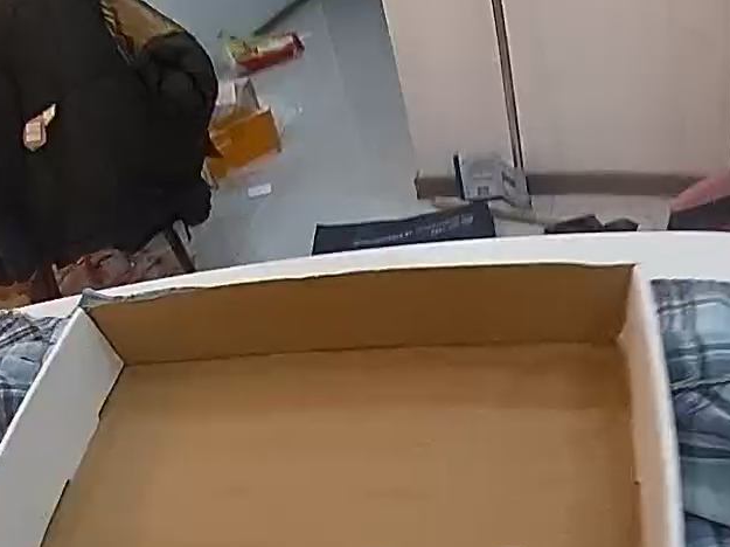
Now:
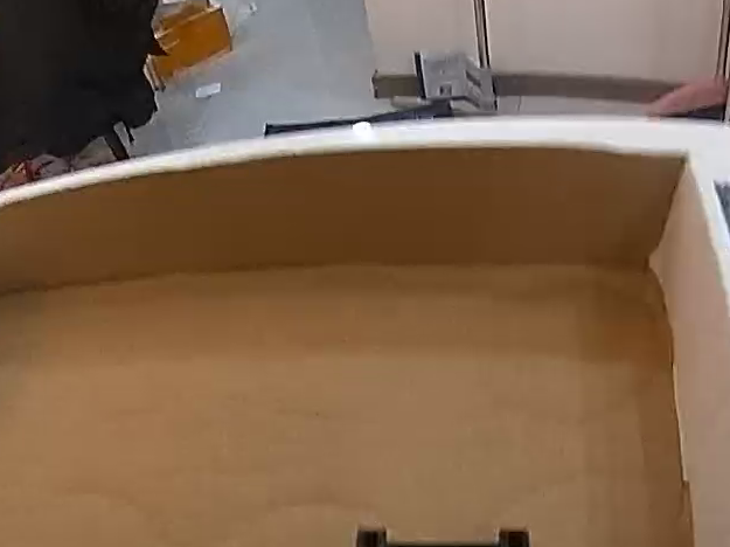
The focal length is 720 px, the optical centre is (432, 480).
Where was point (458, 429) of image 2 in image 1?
[486, 454]
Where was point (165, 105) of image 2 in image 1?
[220, 204]
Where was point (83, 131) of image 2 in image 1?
[145, 228]
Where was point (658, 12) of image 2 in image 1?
[676, 109]
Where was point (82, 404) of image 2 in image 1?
[219, 442]
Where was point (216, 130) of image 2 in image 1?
[268, 229]
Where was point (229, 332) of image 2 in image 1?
[327, 393]
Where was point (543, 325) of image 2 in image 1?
[544, 386]
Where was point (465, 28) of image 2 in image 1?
[499, 131]
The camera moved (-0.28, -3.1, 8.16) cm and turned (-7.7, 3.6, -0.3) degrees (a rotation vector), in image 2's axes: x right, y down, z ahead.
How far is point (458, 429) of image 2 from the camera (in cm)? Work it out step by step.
Same point in image 1: (486, 454)
Lens distortion: small
Without the rotation = (486, 454) rotated by (7.7, -3.6, 0.3) degrees = (441, 356)
Parallax in y = 356 − 429 = -73 px
Pixels from centre = 356 − 480 = -124 px
Depth = (focal length × move down − pixels from centre × move ahead) / parallax = (720 × (-3.1) − (-124) × 8.16) / (-73) = (-2232 − (-1011.84)) / (-73) = -1220.16 / (-73) = 16.7 cm
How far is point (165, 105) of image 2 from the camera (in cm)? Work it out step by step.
Same point in image 1: (220, 204)
Lens distortion: too large to triangulate
Depth ≈ 169.0 cm
